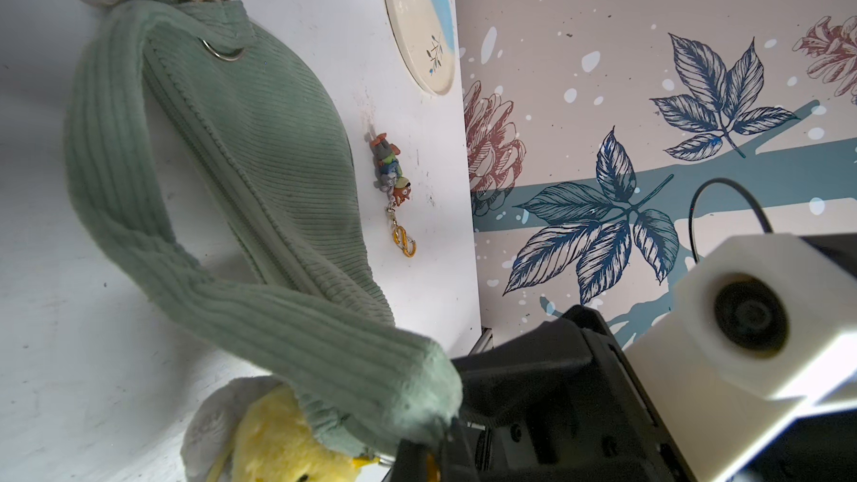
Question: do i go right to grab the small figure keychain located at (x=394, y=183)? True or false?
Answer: False.

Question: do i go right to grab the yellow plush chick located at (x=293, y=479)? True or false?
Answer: False.

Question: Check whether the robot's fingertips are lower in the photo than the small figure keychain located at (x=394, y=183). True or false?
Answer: True.

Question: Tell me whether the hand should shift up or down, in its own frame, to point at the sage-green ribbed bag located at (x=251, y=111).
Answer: up

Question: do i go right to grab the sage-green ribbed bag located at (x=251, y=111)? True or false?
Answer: False.

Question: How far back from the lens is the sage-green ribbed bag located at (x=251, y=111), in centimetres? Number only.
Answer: 21.5

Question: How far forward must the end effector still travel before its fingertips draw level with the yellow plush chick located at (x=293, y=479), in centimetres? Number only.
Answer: 1.4

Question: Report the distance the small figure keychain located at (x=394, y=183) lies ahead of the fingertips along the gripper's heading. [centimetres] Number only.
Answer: 30.4

